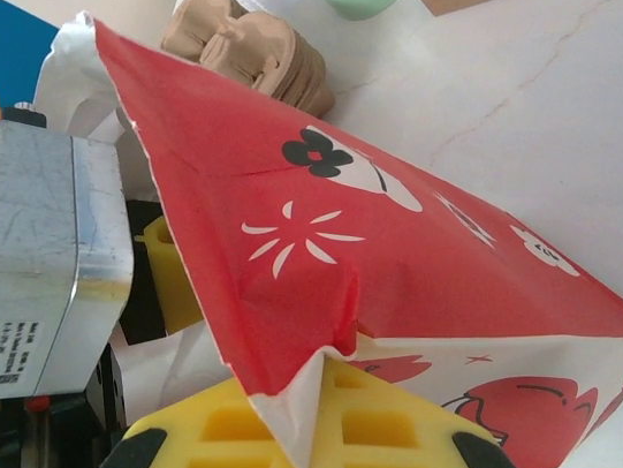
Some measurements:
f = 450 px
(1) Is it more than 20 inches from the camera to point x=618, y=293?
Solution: Nope
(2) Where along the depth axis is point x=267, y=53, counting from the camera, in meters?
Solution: ~0.409 meters
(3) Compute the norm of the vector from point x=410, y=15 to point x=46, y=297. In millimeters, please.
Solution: ~402 millimeters
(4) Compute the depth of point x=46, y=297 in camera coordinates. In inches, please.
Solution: ~2.8 inches
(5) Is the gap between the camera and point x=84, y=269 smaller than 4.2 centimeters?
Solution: Nope
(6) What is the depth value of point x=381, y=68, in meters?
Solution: ~0.401 meters
